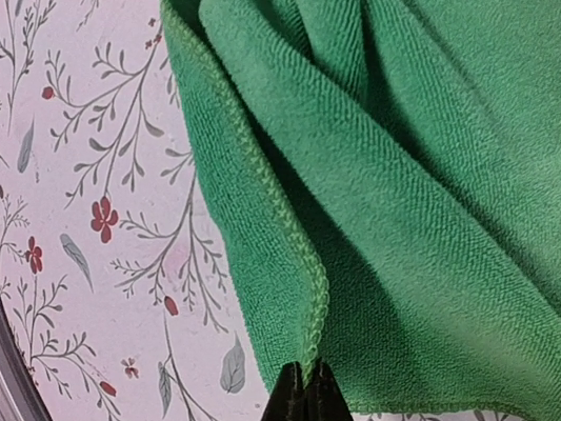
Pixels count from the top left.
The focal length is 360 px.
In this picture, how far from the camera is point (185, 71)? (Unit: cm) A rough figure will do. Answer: Roughly 11 centimetres.
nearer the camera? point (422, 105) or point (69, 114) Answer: Point (422, 105).
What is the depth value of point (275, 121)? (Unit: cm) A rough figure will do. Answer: Roughly 10 centimetres.
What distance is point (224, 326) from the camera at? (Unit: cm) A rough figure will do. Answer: Roughly 13 centimetres.
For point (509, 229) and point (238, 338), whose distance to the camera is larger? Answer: Point (238, 338).
